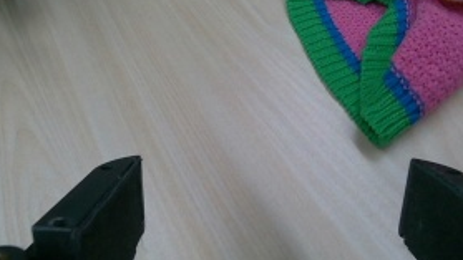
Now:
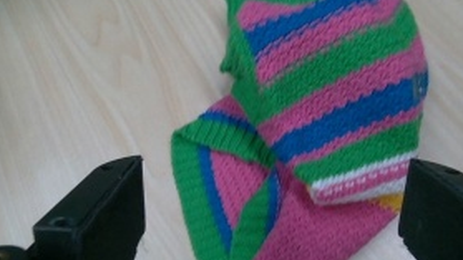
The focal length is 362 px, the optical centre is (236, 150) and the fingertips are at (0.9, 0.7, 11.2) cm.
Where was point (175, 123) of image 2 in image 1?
out of view
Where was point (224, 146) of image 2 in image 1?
out of view
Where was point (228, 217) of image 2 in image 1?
[351, 47]
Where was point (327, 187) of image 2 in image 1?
out of view
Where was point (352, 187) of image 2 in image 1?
out of view
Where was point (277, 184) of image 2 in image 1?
[405, 3]
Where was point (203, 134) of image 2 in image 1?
out of view
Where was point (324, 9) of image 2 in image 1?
out of view
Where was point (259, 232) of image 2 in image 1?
[390, 48]
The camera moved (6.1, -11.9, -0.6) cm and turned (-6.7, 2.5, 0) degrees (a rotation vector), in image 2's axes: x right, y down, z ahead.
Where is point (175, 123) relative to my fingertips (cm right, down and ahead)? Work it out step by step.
Match in image 1: out of view, so can't triangulate
Estimated depth ≈ 23.0 cm
Right of the camera = (x - centre x) × depth / focal length = (175 - 236) × 23.0 / 362 = -3.9 cm
Down from the camera = (y - centre y) × depth / focal length = (123 - 150) × 23.0 / 362 = -1.7 cm
Offset = (right, down, depth) - fingertips = (-3.9, -1.7, 23.0) - (0.9, 0.7, 11.2) = (-4.8, -2.4, 11.8) cm
Is that point where the fingertips would close? no
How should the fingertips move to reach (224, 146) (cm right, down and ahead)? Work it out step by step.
Match in image 1: out of view, so can't triangulate
Estimated depth ≈ 21.2 cm
Right of the camera = (x - centre x) × depth / focal length = (224 - 236) × 21.2 / 362 = -0.7 cm
Down from the camera = (y - centre y) × depth / focal length = (146 - 150) × 21.2 / 362 = -0.2 cm
Offset = (right, down, depth) - fingertips = (-0.7, -0.2, 21.2) - (0.9, 0.7, 11.2) = (-1.6, -0.9, 10.0) cm
Is that point where the fingertips would close? no
